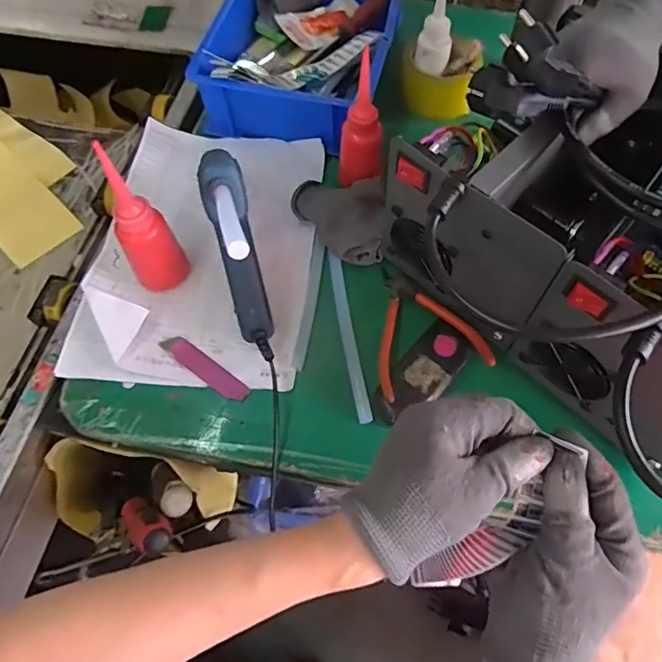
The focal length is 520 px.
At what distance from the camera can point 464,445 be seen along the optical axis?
29.3cm

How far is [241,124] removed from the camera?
23.24 inches

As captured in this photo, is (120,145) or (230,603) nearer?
(230,603)

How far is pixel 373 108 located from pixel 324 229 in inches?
5.05

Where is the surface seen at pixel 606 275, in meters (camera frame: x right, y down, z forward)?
(0.183, -0.037, 0.329)

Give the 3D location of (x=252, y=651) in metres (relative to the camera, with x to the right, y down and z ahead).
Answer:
(-0.154, 0.653, 1.188)

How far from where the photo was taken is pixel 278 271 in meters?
0.525

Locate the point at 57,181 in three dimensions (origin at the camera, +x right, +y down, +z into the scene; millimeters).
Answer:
(-358, -201, 710)

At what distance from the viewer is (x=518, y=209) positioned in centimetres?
40.6

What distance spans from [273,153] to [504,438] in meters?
0.427

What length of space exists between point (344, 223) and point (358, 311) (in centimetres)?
9.1

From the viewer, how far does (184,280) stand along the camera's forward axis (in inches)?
20.91

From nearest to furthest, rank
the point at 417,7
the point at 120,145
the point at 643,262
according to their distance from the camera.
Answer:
1. the point at 643,262
2. the point at 417,7
3. the point at 120,145

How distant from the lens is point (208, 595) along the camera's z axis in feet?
0.946

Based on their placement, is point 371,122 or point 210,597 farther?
point 371,122

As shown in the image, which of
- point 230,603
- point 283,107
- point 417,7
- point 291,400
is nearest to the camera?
point 230,603

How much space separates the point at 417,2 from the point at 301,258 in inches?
16.39

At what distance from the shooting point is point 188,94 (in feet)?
2.167

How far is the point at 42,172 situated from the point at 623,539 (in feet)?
2.472

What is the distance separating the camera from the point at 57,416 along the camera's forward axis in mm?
494

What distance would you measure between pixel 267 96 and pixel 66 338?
31.2 cm

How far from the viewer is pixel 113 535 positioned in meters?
0.518

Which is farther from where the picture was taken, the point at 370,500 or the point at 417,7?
the point at 417,7
